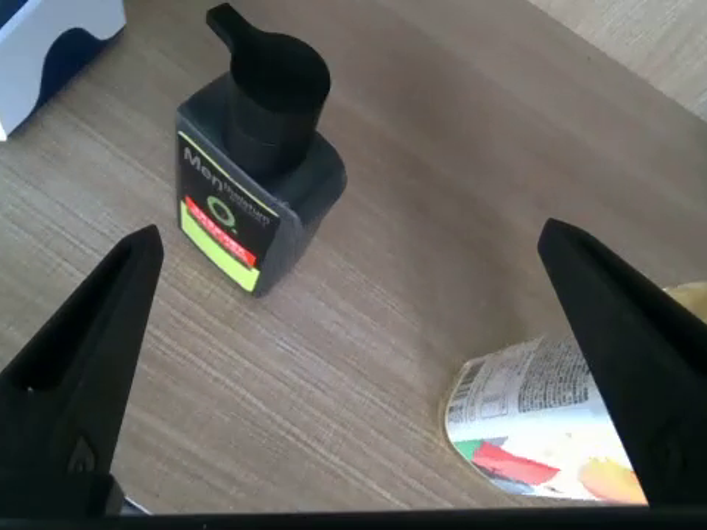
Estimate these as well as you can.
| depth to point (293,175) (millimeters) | 201 |
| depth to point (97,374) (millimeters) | 79 |
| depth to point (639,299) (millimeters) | 96 |
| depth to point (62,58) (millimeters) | 255 |
